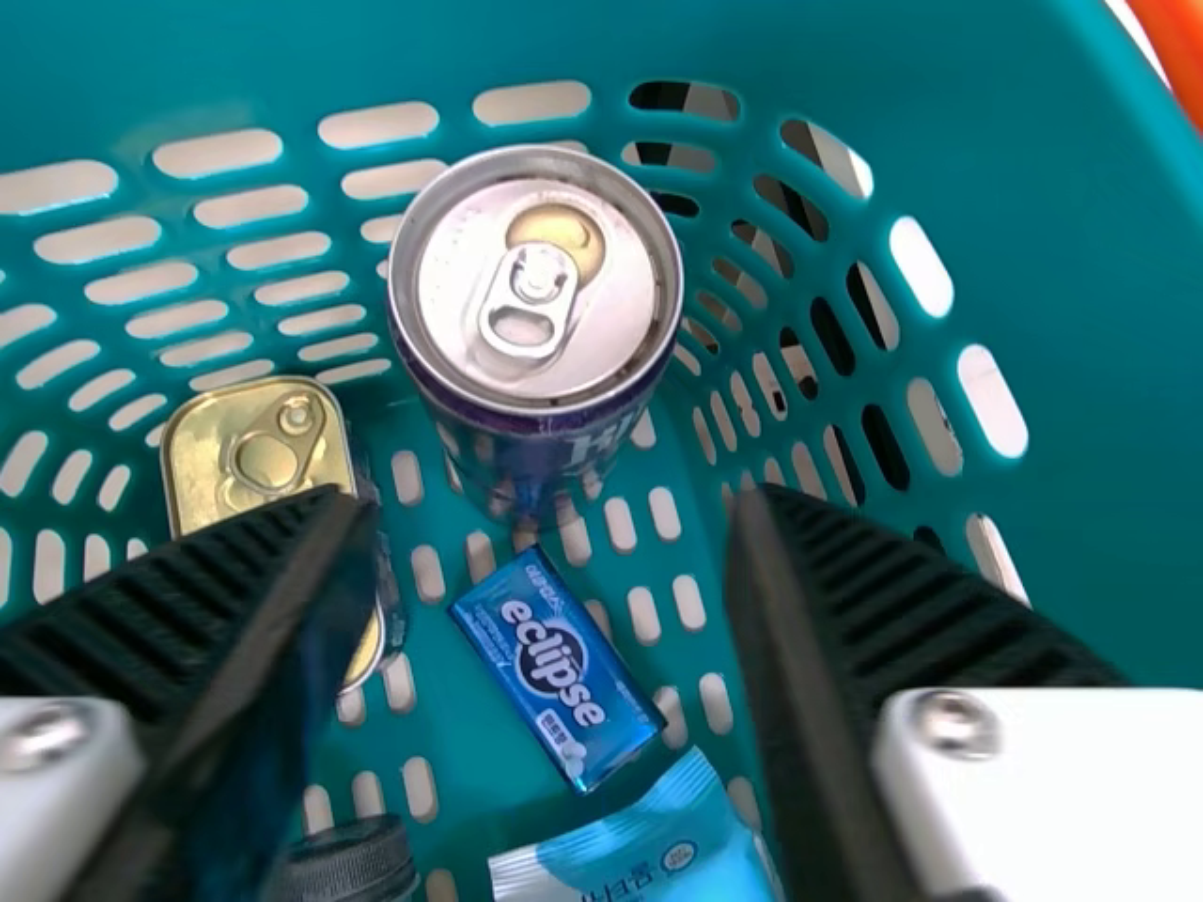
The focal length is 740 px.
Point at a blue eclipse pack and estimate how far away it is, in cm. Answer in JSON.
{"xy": [555, 669], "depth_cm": 24.3}
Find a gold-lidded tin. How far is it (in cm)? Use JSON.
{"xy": [260, 453], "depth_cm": 22.5}
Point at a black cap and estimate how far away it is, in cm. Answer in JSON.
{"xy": [352, 863], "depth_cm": 20.1}
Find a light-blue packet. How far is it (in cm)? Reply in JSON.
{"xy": [649, 848], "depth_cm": 22.5}
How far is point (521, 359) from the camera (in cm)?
13.3
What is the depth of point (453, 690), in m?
0.259
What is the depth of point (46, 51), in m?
0.122
